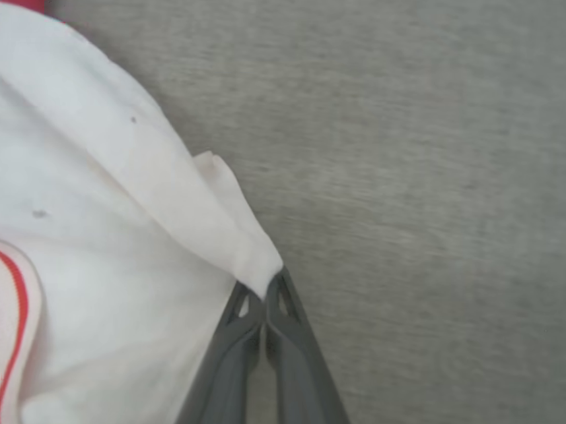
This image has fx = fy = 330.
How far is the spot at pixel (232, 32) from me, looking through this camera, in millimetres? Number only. 110
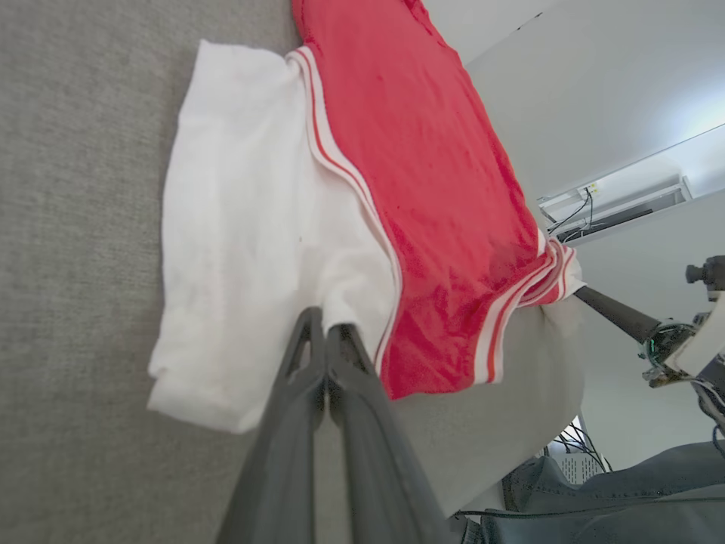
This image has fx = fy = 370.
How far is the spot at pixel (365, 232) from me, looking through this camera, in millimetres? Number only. 159
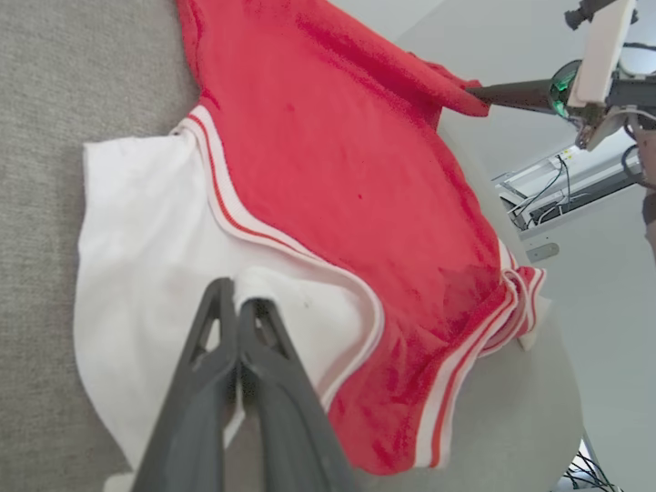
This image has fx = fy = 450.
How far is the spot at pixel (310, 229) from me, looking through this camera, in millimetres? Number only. 216
